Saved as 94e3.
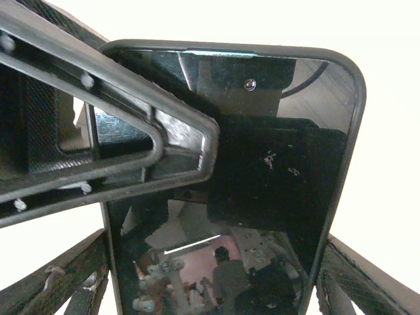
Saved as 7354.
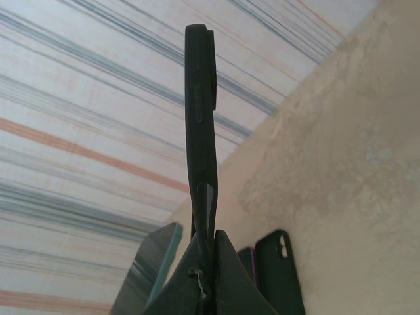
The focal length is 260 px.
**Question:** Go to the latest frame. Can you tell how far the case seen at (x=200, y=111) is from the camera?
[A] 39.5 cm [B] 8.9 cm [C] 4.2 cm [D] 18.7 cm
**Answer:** [B]

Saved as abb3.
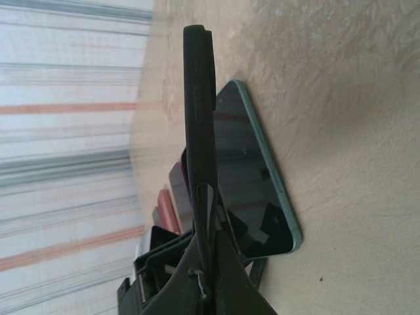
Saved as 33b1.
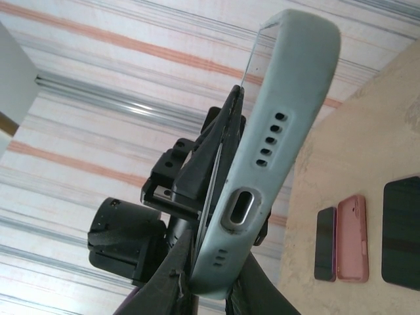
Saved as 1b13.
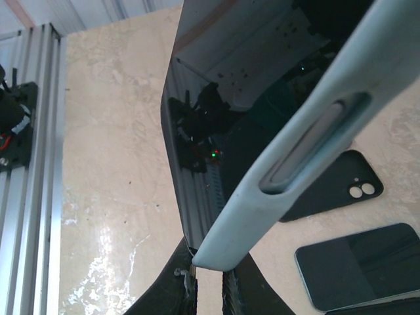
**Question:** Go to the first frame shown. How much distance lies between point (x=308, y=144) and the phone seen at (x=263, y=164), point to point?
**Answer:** 1.4 cm

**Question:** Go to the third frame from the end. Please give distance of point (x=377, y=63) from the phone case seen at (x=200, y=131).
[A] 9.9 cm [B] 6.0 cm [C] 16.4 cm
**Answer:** [A]

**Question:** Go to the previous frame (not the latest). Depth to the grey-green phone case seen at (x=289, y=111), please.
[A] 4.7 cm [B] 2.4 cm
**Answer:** [A]

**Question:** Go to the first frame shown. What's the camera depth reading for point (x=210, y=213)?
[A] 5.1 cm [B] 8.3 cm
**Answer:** [B]

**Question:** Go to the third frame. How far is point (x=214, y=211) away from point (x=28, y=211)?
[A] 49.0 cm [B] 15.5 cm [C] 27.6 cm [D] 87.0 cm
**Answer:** [D]

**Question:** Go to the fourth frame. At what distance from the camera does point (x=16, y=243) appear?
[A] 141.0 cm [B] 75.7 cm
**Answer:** [B]

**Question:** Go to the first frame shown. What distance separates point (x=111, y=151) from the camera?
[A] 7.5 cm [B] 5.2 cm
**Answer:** [A]

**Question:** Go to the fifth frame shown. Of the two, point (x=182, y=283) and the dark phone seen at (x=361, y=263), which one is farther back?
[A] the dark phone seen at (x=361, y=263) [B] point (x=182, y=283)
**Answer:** [A]

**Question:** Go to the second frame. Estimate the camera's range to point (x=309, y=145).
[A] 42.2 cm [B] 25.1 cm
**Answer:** [A]

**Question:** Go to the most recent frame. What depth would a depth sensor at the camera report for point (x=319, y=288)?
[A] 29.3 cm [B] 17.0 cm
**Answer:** [A]

